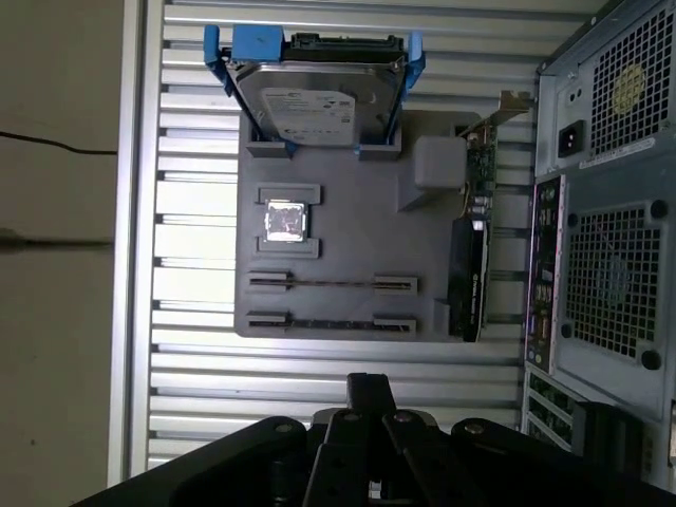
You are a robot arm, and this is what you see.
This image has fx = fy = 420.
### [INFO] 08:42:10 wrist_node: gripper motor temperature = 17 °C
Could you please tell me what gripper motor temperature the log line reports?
The log line reports a gripper motor temperature of 17 °C.

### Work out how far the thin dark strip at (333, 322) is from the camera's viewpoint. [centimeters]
approx. 36.9 centimeters

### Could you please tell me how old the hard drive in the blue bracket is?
Can't tell from the photo.

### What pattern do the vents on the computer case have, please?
A grid of small holes.

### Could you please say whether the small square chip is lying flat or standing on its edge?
Lying flat.

